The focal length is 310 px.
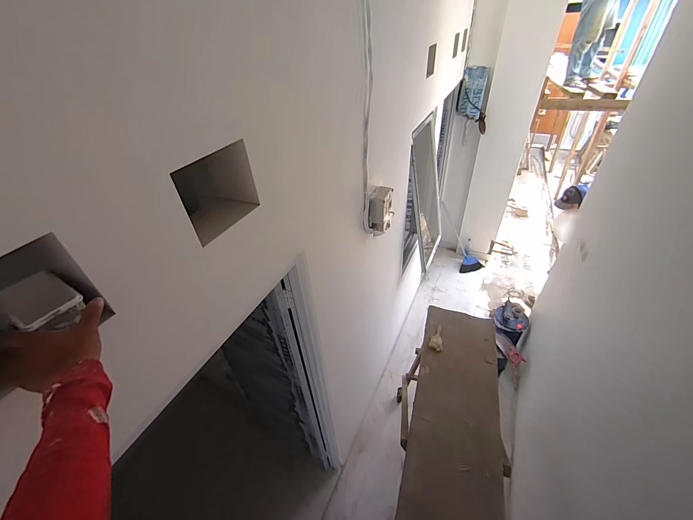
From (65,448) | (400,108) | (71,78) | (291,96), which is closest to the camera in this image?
(65,448)

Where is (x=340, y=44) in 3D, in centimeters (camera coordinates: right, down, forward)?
(-2.1, -77.1, 109.0)

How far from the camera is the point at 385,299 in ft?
8.443

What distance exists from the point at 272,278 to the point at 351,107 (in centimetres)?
76.3

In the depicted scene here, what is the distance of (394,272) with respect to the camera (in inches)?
97.11

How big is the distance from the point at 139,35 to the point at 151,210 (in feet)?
0.904

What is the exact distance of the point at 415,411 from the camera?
1.490m

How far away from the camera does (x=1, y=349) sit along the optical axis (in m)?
0.427

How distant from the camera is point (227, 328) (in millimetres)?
795

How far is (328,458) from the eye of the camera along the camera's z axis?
223.6 cm

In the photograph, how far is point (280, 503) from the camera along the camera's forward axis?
6.588 feet

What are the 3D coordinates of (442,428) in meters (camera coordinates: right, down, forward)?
(0.441, 0.770, 1.431)

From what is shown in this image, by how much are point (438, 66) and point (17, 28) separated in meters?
2.288

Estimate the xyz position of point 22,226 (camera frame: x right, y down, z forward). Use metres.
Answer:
(-0.420, -0.044, 0.392)

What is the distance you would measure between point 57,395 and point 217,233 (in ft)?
1.296

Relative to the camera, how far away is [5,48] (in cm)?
35.2

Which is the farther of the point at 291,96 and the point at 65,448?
the point at 291,96

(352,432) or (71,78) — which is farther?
(352,432)

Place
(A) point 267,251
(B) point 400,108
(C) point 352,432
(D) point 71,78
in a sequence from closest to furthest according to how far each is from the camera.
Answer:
(D) point 71,78, (A) point 267,251, (B) point 400,108, (C) point 352,432

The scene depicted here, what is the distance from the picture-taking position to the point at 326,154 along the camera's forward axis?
50.83 inches

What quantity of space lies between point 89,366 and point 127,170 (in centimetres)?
31.0

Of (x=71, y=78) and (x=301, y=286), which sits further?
(x=301, y=286)

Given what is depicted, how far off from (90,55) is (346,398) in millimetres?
2359
